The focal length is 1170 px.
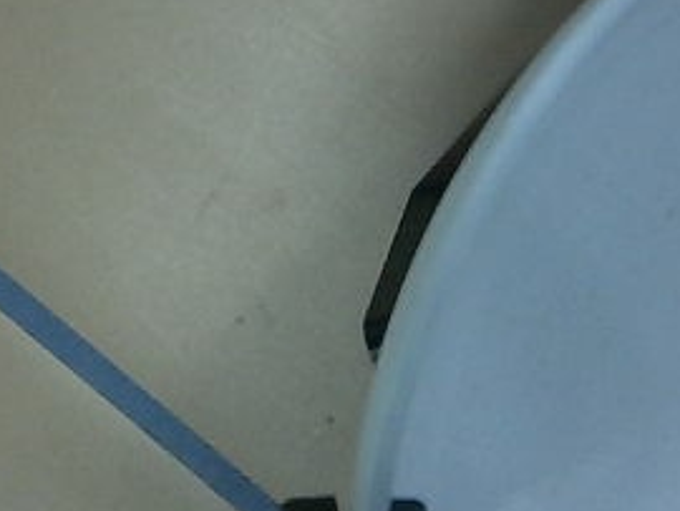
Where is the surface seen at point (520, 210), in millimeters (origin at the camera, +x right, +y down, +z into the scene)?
(30, -8, 199)

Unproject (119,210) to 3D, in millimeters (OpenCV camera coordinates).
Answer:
(-53, -11, 279)

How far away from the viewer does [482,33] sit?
0.249 meters

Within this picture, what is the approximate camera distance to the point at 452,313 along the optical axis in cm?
19.6

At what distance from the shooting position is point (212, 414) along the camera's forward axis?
29.5 centimetres

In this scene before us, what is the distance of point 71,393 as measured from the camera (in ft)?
0.985

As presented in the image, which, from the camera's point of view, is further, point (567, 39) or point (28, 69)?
point (28, 69)

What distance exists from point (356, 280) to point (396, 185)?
2.6cm

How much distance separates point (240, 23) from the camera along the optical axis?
25.7 centimetres

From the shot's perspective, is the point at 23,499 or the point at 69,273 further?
the point at 23,499

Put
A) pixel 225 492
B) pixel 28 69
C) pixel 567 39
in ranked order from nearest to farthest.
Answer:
pixel 567 39
pixel 28 69
pixel 225 492

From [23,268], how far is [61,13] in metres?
0.066

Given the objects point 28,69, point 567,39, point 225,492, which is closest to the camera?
point 567,39

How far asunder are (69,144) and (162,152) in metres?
0.023

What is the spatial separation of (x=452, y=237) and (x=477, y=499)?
5.9cm

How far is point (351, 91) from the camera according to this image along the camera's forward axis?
0.849 feet

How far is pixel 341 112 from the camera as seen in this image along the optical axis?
26.1 cm

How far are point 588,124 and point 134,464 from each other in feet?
0.530

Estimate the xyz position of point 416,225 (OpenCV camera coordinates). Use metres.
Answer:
(0.017, -0.007, 0.263)

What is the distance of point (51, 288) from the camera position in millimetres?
290

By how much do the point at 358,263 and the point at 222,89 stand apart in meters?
0.051

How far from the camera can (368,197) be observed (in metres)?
0.268
